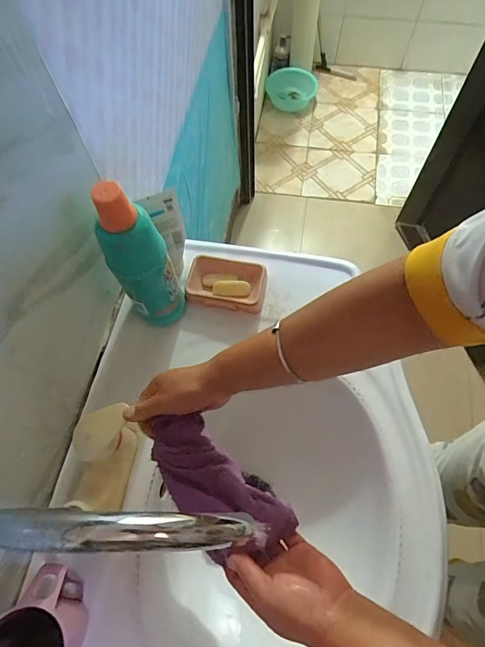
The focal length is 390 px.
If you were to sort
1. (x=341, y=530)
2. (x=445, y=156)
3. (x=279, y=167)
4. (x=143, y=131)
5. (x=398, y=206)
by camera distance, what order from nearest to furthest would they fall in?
(x=341, y=530), (x=143, y=131), (x=445, y=156), (x=398, y=206), (x=279, y=167)

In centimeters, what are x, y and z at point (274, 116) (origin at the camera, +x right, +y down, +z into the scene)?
(15.1, -96.3, 182.4)

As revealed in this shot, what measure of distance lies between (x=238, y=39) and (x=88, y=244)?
3.044ft

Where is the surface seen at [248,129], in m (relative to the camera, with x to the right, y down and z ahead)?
(0.020, -0.664, 1.346)

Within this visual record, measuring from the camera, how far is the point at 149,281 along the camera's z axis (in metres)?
0.49

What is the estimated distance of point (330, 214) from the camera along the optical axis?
5.137 feet

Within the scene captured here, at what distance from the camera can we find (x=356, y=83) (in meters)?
1.93

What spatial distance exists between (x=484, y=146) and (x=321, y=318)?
1094mm

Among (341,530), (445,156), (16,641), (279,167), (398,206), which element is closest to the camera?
(16,641)

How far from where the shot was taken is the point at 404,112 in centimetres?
176.9

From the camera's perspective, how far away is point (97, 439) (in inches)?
17.84

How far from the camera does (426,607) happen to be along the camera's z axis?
0.42 meters

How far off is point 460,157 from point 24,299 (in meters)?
1.21

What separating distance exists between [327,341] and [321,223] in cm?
130.6

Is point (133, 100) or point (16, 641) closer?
point (16, 641)

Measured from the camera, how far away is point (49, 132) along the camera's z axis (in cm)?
38.9

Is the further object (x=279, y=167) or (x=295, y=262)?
(x=279, y=167)

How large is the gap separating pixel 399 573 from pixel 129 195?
624 mm

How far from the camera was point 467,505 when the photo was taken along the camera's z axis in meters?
0.62

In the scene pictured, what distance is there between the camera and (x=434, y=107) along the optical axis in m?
1.76

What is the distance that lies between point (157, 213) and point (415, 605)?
559 millimetres

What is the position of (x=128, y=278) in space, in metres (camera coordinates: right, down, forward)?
(-0.140, -0.055, 0.479)
